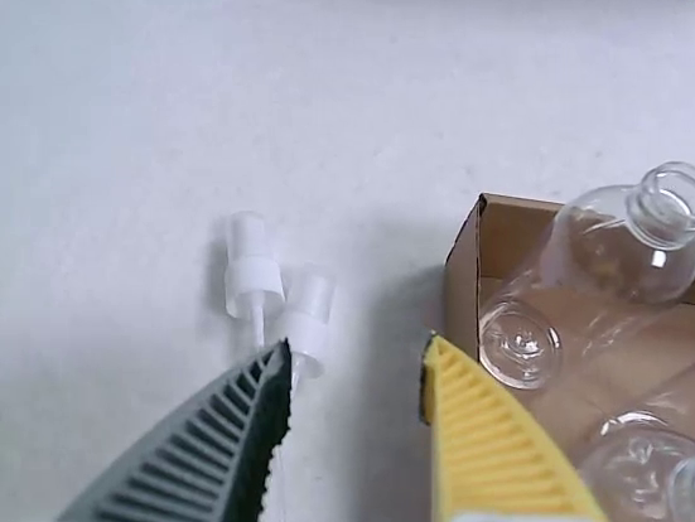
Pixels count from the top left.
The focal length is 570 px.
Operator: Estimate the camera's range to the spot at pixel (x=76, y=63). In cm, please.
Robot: 27.7 cm.
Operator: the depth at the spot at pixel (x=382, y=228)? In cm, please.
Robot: 26.4 cm or so.
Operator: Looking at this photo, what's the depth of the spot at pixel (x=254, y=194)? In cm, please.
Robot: The camera is 26.0 cm from the spot at pixel (x=254, y=194).
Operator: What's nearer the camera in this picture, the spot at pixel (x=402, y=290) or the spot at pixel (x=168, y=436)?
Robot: That would be the spot at pixel (x=168, y=436).
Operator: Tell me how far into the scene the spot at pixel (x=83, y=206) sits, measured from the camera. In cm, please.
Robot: Somewhere near 24.4 cm.
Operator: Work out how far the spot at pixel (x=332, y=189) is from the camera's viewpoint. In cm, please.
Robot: 26.8 cm from the camera.
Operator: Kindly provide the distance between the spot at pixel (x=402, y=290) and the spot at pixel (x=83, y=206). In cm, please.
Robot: Close to 14.4 cm.
